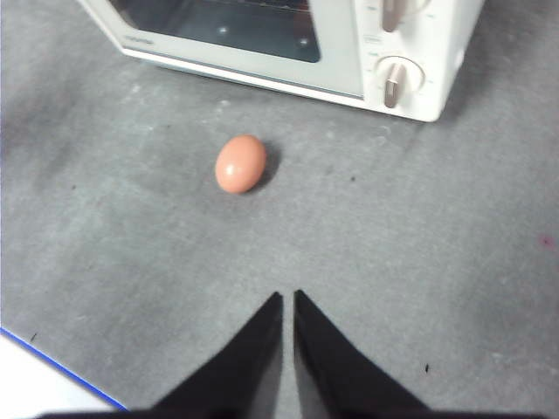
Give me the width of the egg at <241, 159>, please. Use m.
0.043 meters.
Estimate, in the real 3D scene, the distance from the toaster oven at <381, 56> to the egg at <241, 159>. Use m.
0.143 meters.
